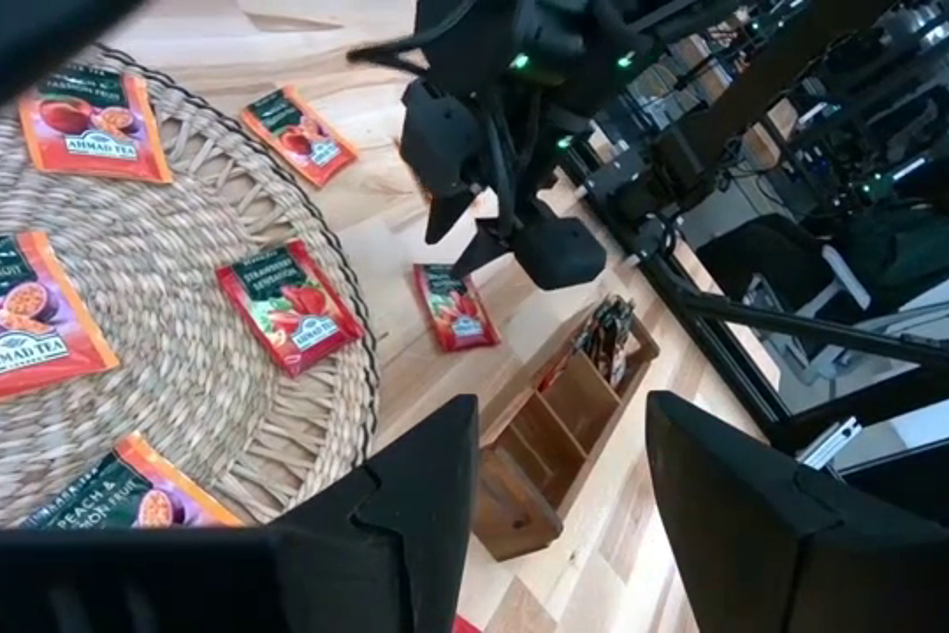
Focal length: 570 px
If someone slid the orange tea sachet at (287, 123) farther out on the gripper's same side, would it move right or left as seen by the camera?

left

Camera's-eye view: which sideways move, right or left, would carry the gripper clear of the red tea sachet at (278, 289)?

right

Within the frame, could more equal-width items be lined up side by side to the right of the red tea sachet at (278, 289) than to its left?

yes

